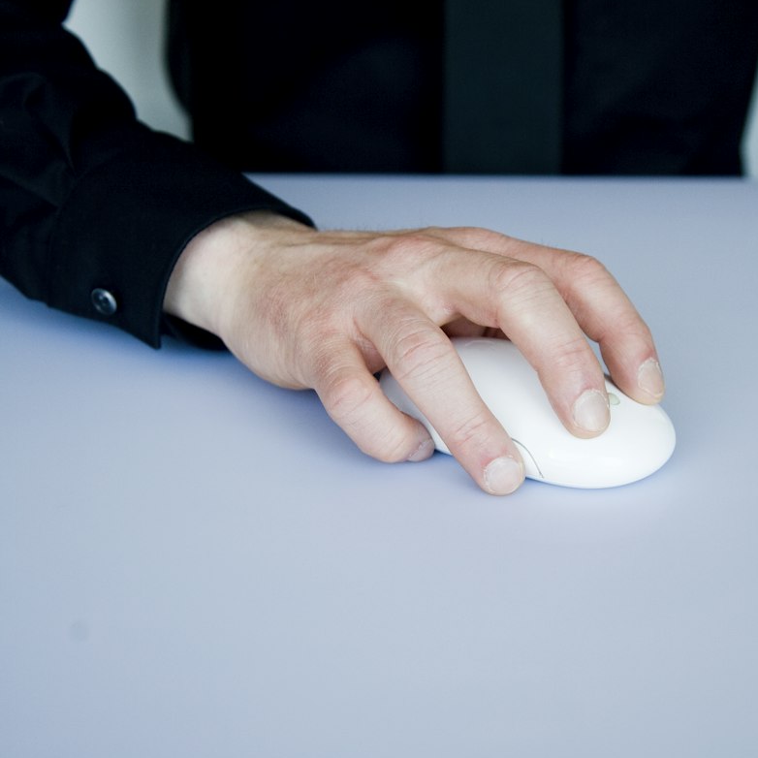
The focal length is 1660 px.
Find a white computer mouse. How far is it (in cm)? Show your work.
Pixel: (547, 431)
Edges: (381, 373), (663, 463)
Apparent span = sqrt((663 - 381)**2 + (463 - 373)**2) = 296 px
True span ~ 9.8 cm
Distance = focal length * true span / apparent span = 1660 * 9.8 / 296 = 55.0 cm
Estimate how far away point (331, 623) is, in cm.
47.8
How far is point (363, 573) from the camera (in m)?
0.500
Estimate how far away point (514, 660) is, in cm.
46.4
